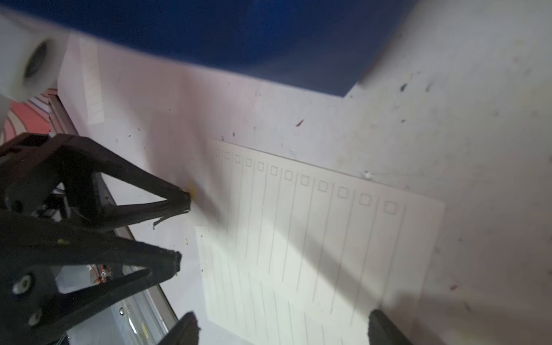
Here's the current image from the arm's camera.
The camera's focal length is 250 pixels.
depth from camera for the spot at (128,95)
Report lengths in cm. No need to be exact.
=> I'd say 25 centimetres.
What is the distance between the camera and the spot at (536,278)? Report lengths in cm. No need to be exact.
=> Its depth is about 7 centimetres.
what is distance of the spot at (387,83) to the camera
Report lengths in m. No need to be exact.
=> Looks like 0.09 metres.
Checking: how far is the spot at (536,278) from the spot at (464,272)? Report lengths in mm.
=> Estimated: 17 millimetres.
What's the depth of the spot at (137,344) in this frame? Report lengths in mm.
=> Approximately 298 millimetres.
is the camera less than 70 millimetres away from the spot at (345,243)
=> no
